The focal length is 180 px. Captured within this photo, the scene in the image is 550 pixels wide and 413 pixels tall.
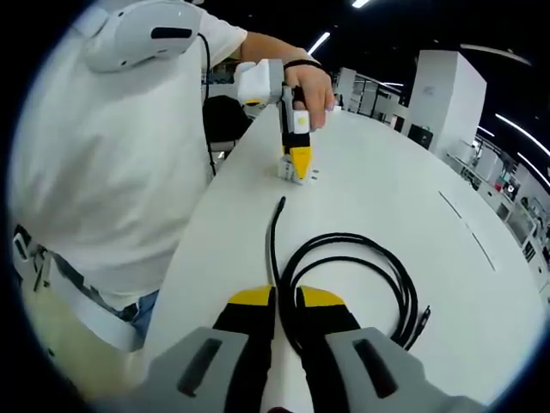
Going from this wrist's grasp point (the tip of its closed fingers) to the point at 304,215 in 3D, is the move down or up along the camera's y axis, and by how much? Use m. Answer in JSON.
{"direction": "up", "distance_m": 0.046}

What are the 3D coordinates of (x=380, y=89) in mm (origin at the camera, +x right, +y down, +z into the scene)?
(2959, -3692, 4177)

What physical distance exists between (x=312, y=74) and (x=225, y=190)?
8.35 inches

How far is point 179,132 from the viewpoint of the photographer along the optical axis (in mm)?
218

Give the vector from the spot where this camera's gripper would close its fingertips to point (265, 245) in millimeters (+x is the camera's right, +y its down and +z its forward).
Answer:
(-32, -16, 58)

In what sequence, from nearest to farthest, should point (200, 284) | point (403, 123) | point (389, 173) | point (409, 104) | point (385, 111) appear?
point (200, 284) → point (389, 173) → point (409, 104) → point (403, 123) → point (385, 111)

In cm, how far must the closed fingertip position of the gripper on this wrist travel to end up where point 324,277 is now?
4.6

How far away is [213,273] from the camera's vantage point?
15.0 cm

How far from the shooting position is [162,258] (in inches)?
8.73

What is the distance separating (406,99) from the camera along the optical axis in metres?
2.530

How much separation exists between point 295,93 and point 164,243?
0.280 meters

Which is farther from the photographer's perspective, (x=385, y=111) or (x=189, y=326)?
(x=385, y=111)

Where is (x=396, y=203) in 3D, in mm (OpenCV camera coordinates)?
(210, -9, 296)

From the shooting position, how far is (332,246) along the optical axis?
19.7cm

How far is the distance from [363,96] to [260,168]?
6.133m

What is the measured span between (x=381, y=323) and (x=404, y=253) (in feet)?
0.362

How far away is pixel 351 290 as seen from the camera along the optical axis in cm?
15.3

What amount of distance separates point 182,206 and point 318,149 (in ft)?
1.166

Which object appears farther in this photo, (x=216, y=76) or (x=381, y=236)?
(x=216, y=76)

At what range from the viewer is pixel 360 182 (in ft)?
1.099

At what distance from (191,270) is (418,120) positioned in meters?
3.636

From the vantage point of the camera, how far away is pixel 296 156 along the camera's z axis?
0.818 feet

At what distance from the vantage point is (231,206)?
0.227m

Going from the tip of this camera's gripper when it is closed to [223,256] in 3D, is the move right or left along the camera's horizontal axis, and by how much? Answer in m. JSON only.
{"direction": "left", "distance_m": 0.072}

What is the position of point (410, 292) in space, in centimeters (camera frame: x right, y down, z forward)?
(13.6, 9.2, 14.6)

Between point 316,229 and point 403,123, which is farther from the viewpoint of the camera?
point 403,123

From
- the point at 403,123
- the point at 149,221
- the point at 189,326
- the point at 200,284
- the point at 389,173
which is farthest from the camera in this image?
the point at 403,123
